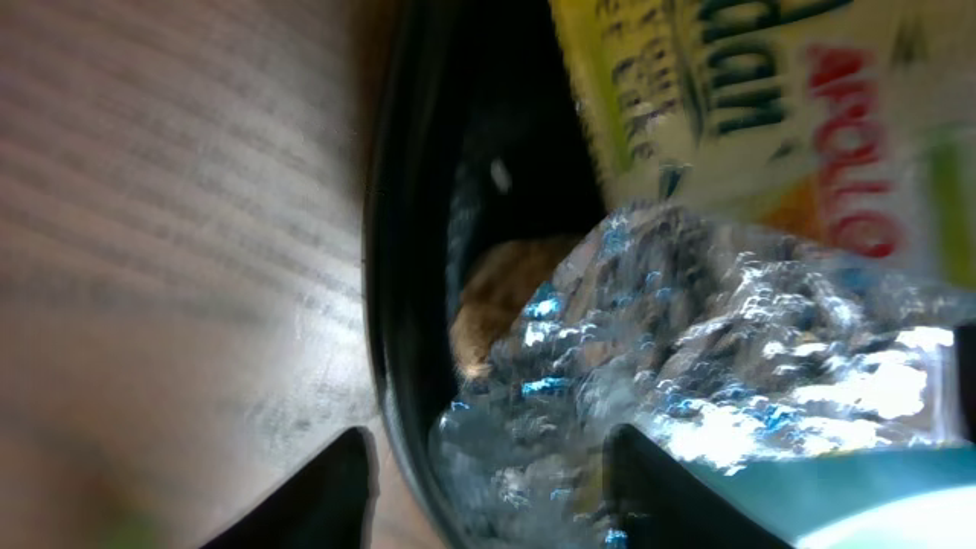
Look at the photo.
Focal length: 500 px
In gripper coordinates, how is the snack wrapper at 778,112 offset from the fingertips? Measured from the fingertips in the gripper frame, the snack wrapper at 778,112 lies 0.042 m to the right, 0.062 m up and 0.004 m forward.
